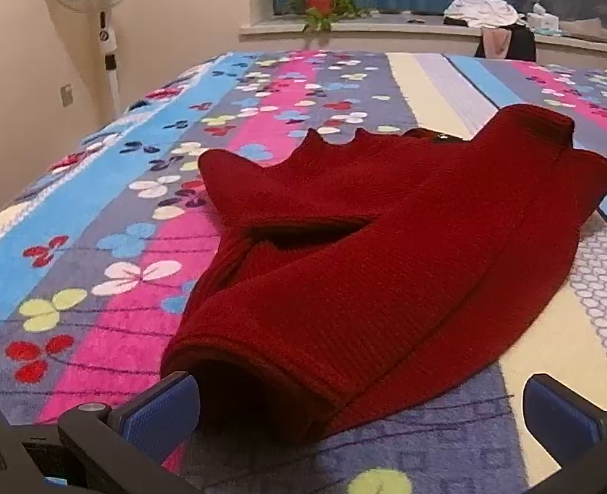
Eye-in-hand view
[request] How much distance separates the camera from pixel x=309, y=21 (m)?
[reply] about 2.038 metres
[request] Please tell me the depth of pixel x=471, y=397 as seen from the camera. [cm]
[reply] about 31.8 centimetres
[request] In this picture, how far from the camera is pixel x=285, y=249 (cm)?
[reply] about 47.8 centimetres
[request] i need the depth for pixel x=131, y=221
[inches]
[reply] about 22.7 inches
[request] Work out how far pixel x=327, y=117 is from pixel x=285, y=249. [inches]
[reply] about 20.6 inches
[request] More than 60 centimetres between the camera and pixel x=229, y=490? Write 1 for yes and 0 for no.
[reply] 0
